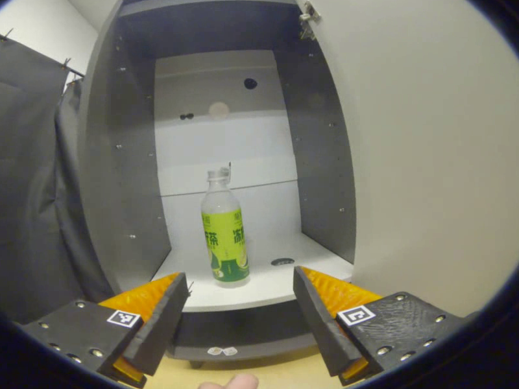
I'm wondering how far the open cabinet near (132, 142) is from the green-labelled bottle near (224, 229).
Just about 10 in.
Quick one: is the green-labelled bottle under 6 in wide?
Yes
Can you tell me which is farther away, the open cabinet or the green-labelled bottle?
Looks like the open cabinet.
